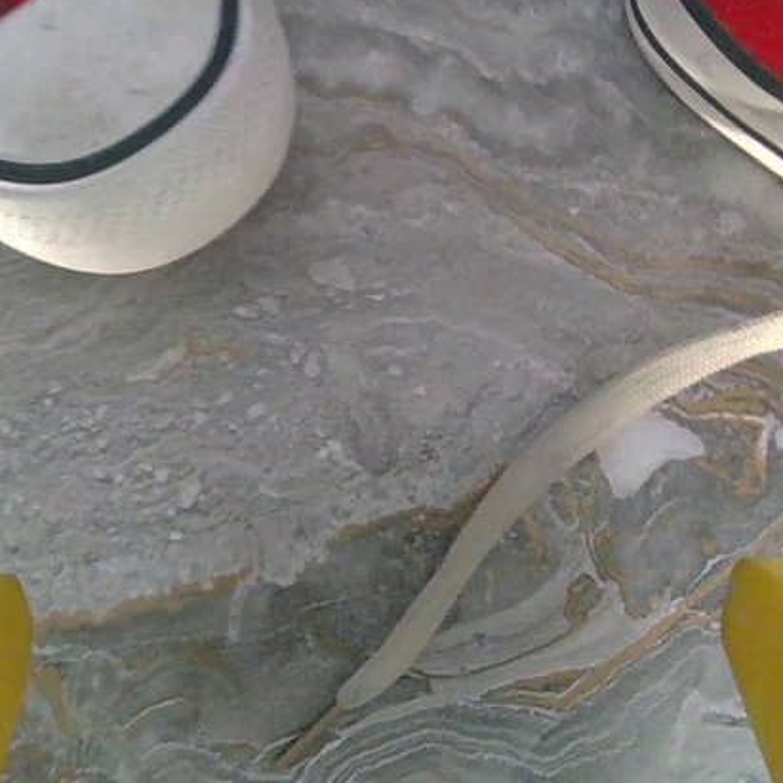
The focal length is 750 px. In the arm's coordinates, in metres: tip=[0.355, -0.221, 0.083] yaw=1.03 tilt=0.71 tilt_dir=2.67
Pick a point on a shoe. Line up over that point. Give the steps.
Shoe: at (56, 40)
Where the gripper would land: (390, 574)
Offset right in the picture ≈ -0.058 m
Offset up in the picture ≈ 0.096 m
Picture right, in the arm's axes = (cos(yaw), sin(yaw)) = (cos(1.03), sin(1.03)) = (0.515, 0.857)
Picture up, in the arm's axes = (-sin(yaw), cos(yaw)) = (-0.857, 0.515)
Move = offset right · picture right + offset up · picture up = -0.058 · (0.515, 0.857) + 0.096 · (-0.857, 0.515) = (-0.112, 0.000) m
Target = tip + move = (0.355, -0.221) + (-0.112, 0.000) = (0.243, -0.221) m
Length of the move = √((-0.112)² + 0.000²) = 0.112 m
Lined up before moving (within 0.02 m)? 0.112 ≥ 0.02, so no
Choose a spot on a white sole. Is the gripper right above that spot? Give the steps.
White sole: at (762, 126)
Where the gripper would land: (390, 574)
Offset right in the picture ≈ 0.080 m
Offset up in the picture ≈ 0.090 m
Picture right, in the arm's axes = (cos(yaw), sin(yaw)) = (cos(1.03), sin(1.03)) = (0.515, 0.857)
Picture up, in the arm's axes = (-sin(yaw), cos(yaw)) = (-0.857, 0.515)
Move = offset right · picture right + offset up · picture up = 0.080 · (0.515, 0.857) + 0.090 · (-0.857, 0.515) = (-0.036, 0.115) m
Target = tip + move = (0.355, -0.221) + (-0.036, 0.115) = (0.319, -0.106) m
Length of the move = √((-0.036)² + 0.115²) = 0.121 m
Lined up (within 0.02 m)? 0.121 ≥ 0.02, so no
